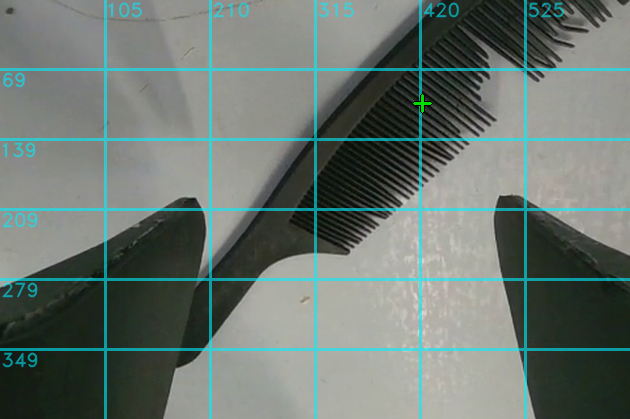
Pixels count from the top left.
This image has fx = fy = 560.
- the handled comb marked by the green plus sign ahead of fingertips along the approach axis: 2.3 cm
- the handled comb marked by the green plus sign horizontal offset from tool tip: 2.1 cm to the right
